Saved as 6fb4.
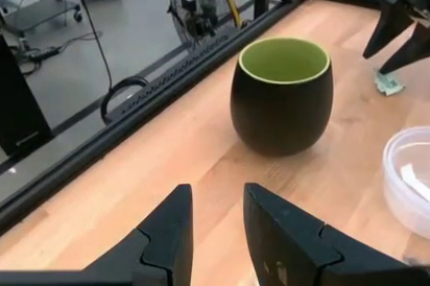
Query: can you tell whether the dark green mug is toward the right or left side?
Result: right
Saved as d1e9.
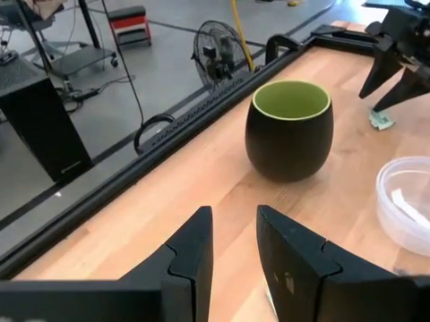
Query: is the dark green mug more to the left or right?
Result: right
